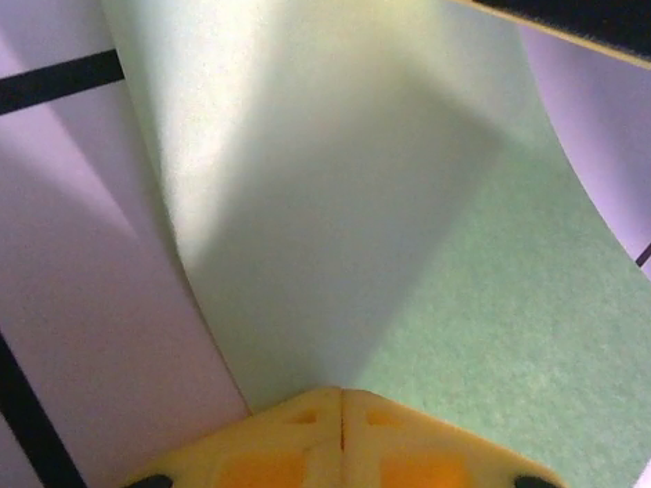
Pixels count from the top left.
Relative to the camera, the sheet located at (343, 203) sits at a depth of 0.097 meters.
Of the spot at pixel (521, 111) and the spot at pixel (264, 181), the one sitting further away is the spot at pixel (521, 111).
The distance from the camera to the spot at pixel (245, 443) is 0.074 meters.
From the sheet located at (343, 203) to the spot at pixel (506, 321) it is 0.057 meters.
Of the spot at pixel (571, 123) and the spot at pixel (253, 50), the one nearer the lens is the spot at pixel (253, 50).
